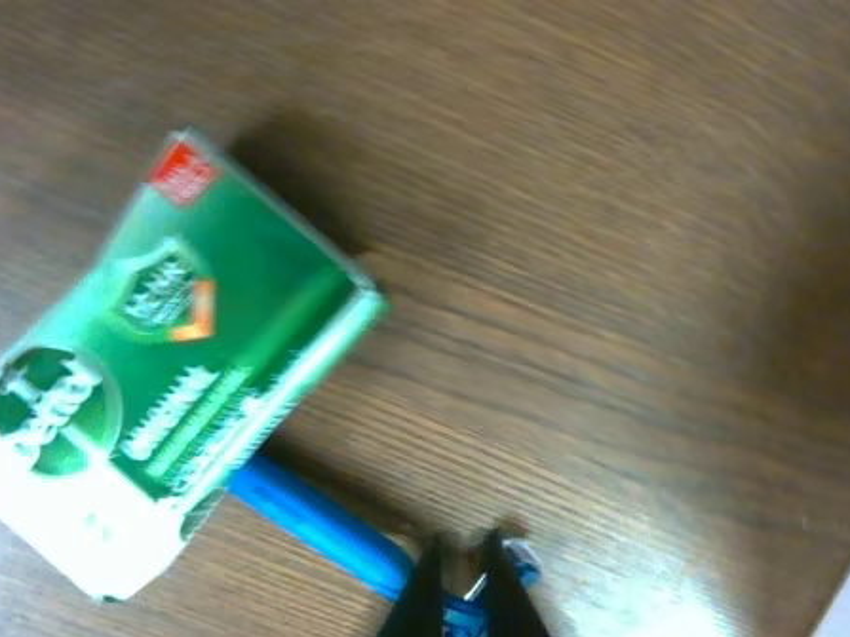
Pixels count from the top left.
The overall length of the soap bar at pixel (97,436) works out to 86 mm.
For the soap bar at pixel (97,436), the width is 49 mm.
